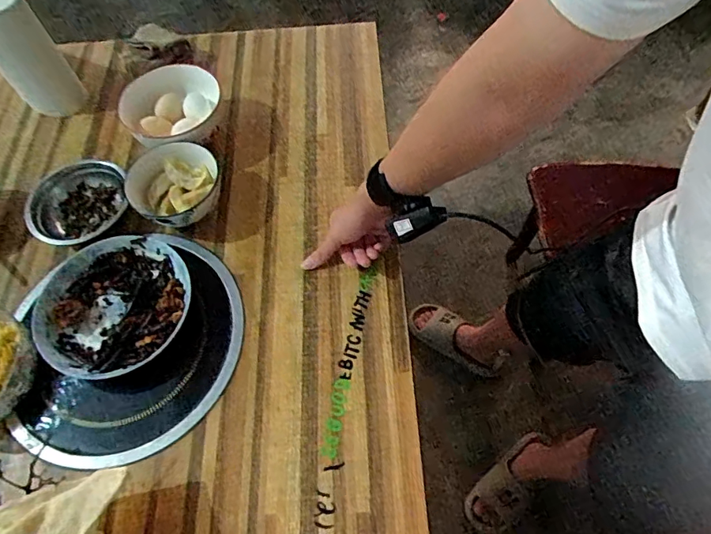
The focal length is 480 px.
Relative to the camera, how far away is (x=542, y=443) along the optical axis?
3.897 ft

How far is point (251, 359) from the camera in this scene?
609 mm

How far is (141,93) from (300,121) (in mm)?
249

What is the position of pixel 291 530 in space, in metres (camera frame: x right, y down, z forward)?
(-0.069, 0.280, 0.507)

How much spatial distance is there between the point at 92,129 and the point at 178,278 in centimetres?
34.7

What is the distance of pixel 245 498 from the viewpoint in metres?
0.529

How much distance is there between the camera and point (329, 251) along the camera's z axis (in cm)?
64.6

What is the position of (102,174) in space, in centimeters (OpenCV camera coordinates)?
(-39.3, -14.3, 73.9)

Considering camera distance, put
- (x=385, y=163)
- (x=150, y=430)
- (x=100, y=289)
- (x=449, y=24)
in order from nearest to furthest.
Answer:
(x=385, y=163) → (x=150, y=430) → (x=100, y=289) → (x=449, y=24)

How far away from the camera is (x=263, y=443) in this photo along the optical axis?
0.555m

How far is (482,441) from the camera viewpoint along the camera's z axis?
1.301 metres

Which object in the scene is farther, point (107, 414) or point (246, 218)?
point (246, 218)

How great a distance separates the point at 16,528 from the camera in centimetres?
42.6

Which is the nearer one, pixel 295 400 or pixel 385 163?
pixel 385 163

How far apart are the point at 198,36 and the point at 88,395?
0.640 metres

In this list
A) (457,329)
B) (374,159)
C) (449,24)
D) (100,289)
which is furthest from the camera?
(449,24)

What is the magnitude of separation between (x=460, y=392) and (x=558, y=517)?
37.0 cm

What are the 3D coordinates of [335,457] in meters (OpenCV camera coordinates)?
(-0.023, 0.217, 0.543)

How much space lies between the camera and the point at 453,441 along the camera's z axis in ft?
4.280

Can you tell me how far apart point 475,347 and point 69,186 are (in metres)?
1.023

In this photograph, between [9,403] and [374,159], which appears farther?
[374,159]

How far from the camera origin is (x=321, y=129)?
0.787m

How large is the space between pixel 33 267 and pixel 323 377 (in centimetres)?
46.2
